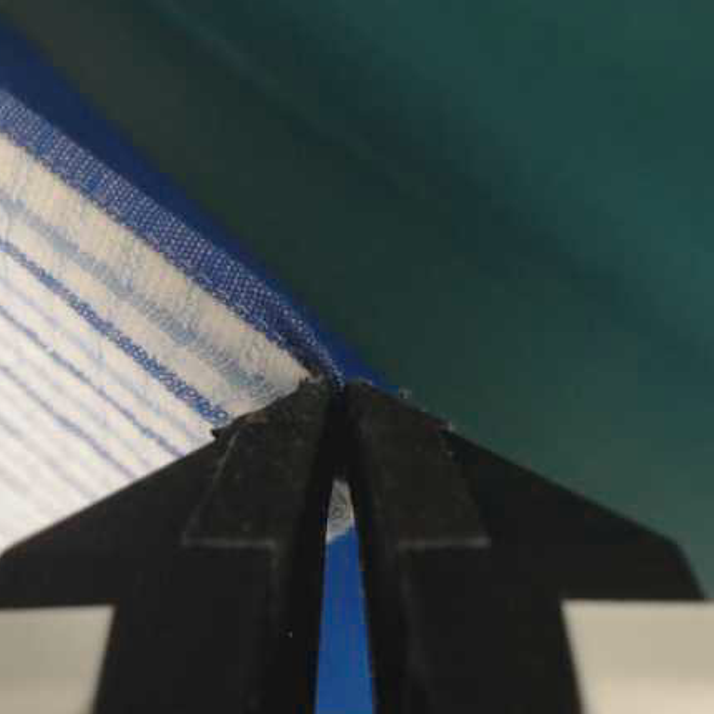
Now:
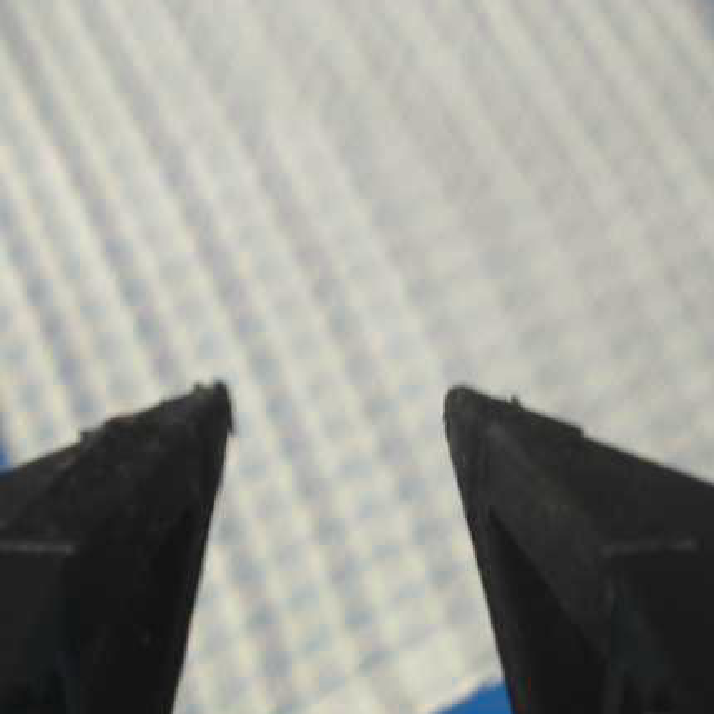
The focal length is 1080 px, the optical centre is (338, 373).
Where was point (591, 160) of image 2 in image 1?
out of view
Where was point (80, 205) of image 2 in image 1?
out of view
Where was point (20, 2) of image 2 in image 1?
out of view
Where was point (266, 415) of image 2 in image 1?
out of view
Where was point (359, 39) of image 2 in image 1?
out of view
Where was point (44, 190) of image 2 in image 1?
out of view
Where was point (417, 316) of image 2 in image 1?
out of view
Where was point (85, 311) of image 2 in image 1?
out of view
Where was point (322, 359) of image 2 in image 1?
out of view
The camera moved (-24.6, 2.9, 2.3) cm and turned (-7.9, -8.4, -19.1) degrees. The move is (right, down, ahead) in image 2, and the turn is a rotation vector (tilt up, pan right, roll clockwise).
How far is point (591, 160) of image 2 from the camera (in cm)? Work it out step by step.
Same point in image 1: out of view, so can't triangulate
Estimated depth ≈ 35.7 cm
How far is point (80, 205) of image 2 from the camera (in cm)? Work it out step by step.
Same point in image 1: out of view, so can't triangulate
Estimated depth ≈ 34.5 cm
